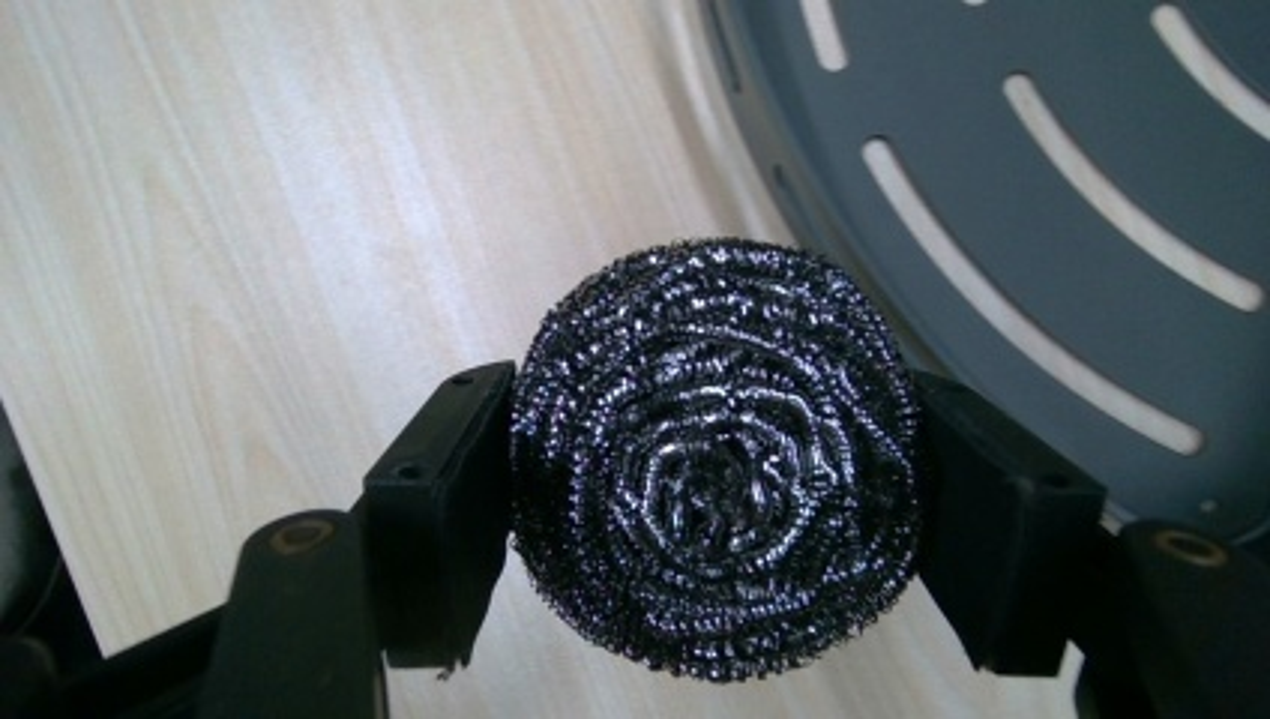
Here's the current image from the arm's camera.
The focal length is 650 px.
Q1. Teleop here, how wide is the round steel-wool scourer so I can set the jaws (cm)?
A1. That'd be about 4 cm.

